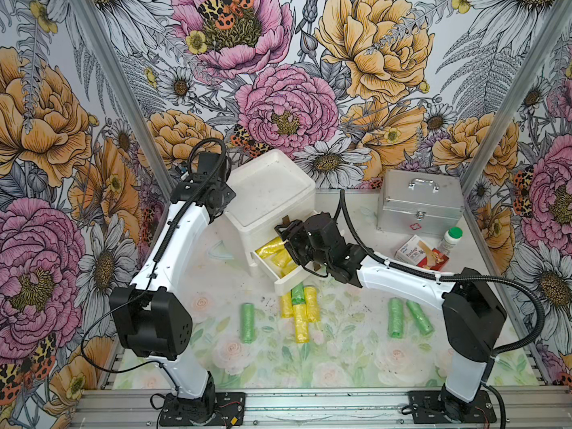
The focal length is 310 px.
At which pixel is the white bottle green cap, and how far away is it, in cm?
(452, 236), 98.2 cm
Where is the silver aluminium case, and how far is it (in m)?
(409, 201), 1.000 m
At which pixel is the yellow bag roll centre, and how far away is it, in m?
(311, 312), 0.886 m
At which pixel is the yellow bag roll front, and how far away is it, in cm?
(300, 311), 89.9 cm
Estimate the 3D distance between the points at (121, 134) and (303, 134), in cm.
57.7
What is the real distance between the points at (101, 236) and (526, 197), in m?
1.243
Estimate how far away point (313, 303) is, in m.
0.919
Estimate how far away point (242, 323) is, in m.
0.876
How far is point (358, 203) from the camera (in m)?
1.234
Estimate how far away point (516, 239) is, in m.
0.980
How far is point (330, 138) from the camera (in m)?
1.087
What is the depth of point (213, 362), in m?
0.826
